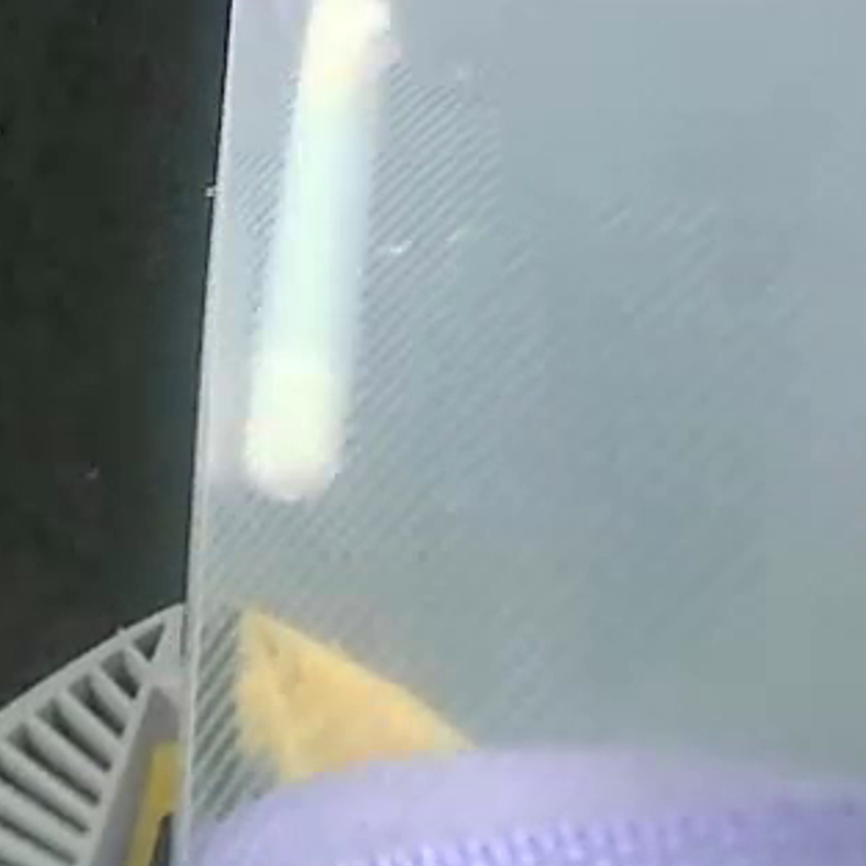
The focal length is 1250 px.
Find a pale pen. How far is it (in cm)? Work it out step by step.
Position in the image: (316, 186)
Endpoints: (286, 159), (372, 169)
Apparent size = sqrt((372 - 286)^2 + (169 - 159)^2) = 87 px
Physical size ≈ 1.3 cm
Depth = focal length * physical size / apparent size = 1250 * 1.3 / 87 = 18.7 cm
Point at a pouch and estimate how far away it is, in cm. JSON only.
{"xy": [646, 352], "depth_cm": 18.6}
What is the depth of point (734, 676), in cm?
17.5
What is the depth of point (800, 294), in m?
0.187
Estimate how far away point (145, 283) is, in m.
0.239
